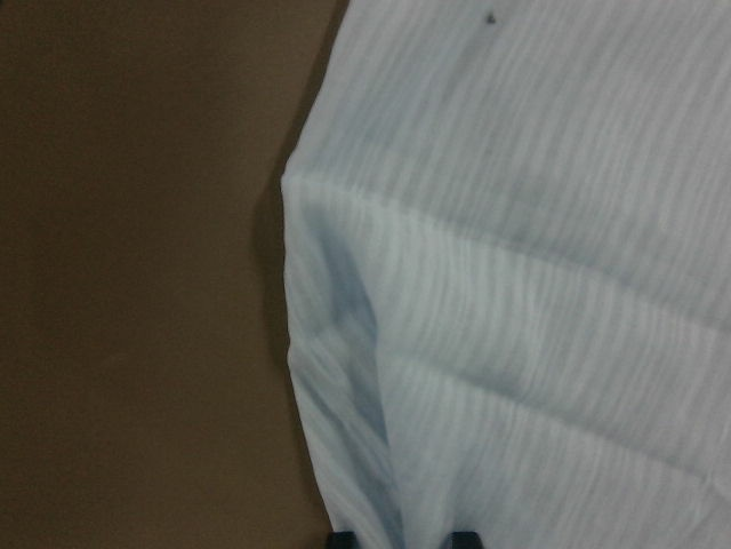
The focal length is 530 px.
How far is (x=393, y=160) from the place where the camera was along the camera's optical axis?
14.8cm

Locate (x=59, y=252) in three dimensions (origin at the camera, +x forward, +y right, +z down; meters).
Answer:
(0.147, -0.085, -0.007)

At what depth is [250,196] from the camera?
0.487 ft

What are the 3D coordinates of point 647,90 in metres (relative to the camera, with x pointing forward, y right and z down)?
(0.152, 0.080, -0.053)

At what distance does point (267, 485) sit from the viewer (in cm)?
15.1

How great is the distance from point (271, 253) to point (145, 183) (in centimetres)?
3.9

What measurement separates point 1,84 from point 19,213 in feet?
0.117

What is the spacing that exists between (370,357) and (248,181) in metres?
0.060

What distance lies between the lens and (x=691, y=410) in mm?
155

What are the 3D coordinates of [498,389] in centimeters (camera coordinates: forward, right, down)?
(15.1, 3.8, 3.2)

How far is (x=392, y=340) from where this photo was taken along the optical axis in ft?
0.484

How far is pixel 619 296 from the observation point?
0.504 ft

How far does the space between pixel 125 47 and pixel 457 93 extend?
93mm

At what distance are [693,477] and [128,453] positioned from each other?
0.163m

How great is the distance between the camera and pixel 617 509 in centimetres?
15.3

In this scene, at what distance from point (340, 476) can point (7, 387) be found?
0.316 ft

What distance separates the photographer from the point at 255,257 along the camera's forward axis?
0.149 meters

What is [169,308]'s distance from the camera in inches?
5.84
